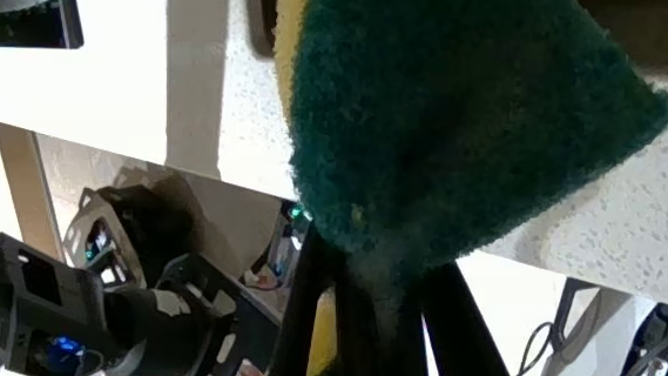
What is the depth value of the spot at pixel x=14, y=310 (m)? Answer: The camera is 0.527 m from the spot at pixel x=14, y=310.
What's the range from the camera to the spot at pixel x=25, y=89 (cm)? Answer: 92.8 cm, roughly.
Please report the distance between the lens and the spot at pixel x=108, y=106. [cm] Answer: 75.1 cm.
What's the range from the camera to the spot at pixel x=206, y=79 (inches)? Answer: Around 23.5 in.
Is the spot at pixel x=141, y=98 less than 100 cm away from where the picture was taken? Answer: yes
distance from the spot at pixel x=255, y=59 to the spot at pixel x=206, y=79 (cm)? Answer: roughly 7.4 cm
